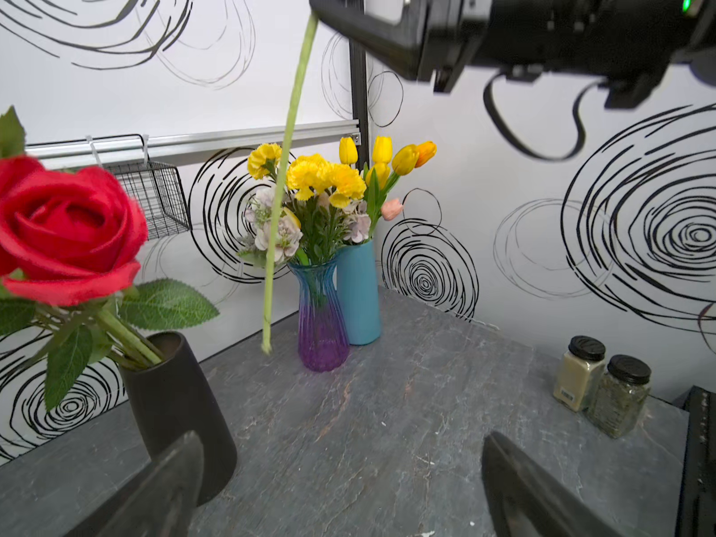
How far off is the point at (677, 40) from whoever took this picture? Measure in mm.
=> Approx. 165 millimeters.
depth check: the point at (191, 270) vs the point at (359, 399), which is farther
=> The point at (191, 270).
Distance of the point at (453, 367) from the lens? Measure in mm.
=> Approx. 589 millimeters.
Say the depth of the point at (241, 89). Measure in mm.
=> Approx. 612 millimeters.
How far apart, point to point, are the point at (677, 40) and the point at (359, 399)? Measure in mm.
=> Approx. 520 millimeters.
Estimate how far from the lens the point at (223, 406) is. Measure in mm.
=> Approx. 533 millimeters.
If you measured straight from the point at (241, 89) to the point at (53, 124) with a ruler, what would you get? Measure in mm.
=> Approx. 317 millimeters.
